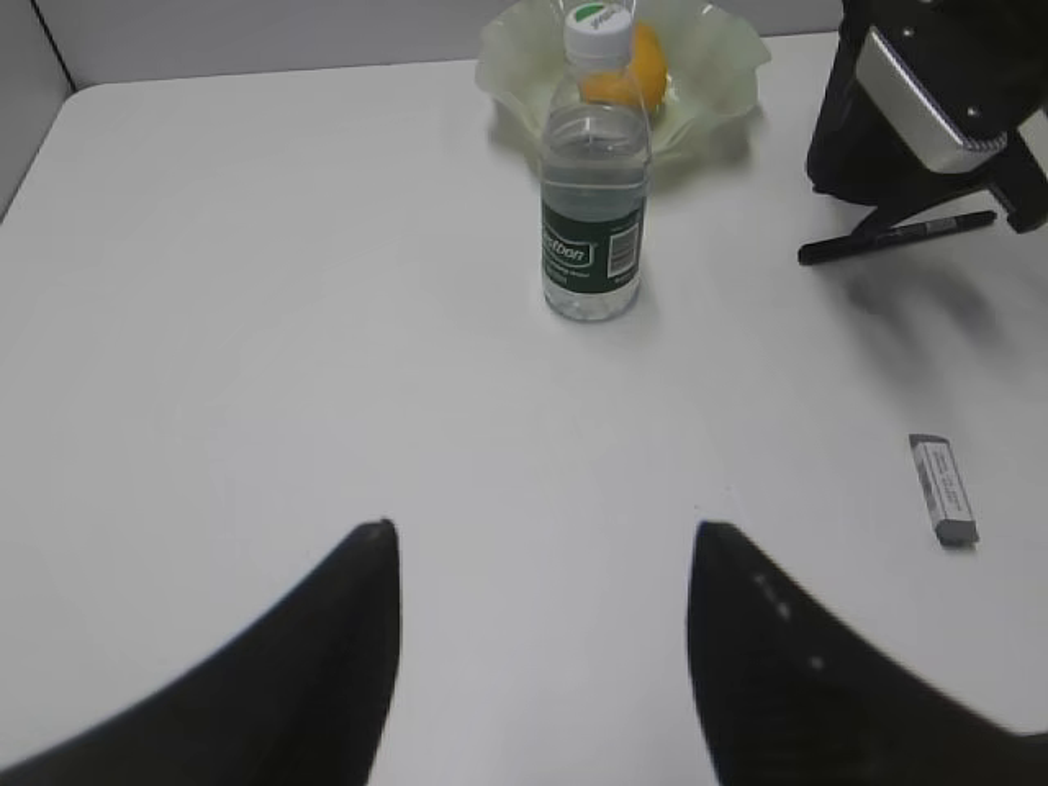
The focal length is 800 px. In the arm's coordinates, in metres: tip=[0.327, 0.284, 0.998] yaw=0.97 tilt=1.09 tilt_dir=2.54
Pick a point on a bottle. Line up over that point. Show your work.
Bottle: pixel (598, 182)
Going straight down, the gripper lands: below the image
Gap right in the image ≈ 0.032 m
Gap up in the image ≈ 0.285 m
Image right, in the arm's axes = (cos(yaw), sin(yaw)) = (cos(0.97), sin(0.97)) = (0.565, 0.825)
Image up, in the arm's axes = (-sin(yaw), cos(yaw)) = (-0.825, 0.565)
Move = gap right × image right + gap up × image up = 0.032 × (0.565, 0.825) + 0.285 × (-0.825, 0.565) = (-0.217, 0.187) m
Target = tip + move = (0.327, 0.284) + (-0.217, 0.187) = (0.110, 0.471) m
Distance to move = √((-0.217)² + 0.187²) = 0.286 m
Lined up already (within 0.02 m)? 0.286 ≥ 0.02, so no
